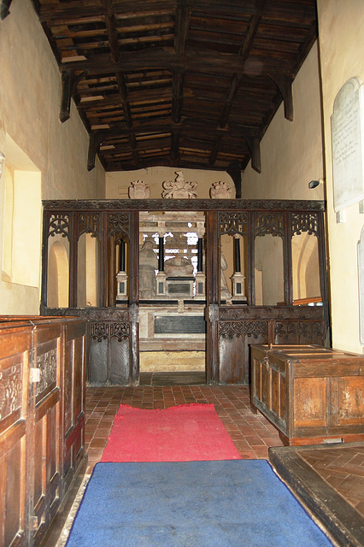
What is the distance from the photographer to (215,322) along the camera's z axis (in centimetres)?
605

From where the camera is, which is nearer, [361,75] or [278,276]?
[361,75]

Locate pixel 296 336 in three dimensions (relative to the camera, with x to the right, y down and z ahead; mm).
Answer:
(1777, 971, 6074)

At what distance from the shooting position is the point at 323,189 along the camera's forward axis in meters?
6.57

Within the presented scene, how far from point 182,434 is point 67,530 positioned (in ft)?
5.73

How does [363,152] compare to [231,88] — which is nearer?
[363,152]

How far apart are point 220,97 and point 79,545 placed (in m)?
8.99

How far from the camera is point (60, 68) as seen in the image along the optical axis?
24.3 ft

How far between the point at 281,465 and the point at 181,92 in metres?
8.46

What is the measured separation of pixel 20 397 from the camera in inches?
66.2

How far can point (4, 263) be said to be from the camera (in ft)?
19.2

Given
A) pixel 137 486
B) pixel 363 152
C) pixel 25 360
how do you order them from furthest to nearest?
pixel 363 152 → pixel 137 486 → pixel 25 360

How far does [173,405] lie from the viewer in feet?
16.1

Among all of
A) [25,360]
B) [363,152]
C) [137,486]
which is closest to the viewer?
[25,360]

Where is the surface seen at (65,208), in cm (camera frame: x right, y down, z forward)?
(-184, -102, 619)

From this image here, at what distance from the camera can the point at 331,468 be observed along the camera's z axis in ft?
8.00

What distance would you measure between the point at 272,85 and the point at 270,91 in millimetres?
251

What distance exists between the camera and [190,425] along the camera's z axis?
4.10 metres

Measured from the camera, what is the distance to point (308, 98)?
23.3 feet

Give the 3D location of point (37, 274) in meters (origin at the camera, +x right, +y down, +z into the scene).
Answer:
(-2.20, 0.02, 5.98)

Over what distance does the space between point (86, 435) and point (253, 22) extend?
6.59 meters

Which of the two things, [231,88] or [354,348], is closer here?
[354,348]

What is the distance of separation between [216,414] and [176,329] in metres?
3.72
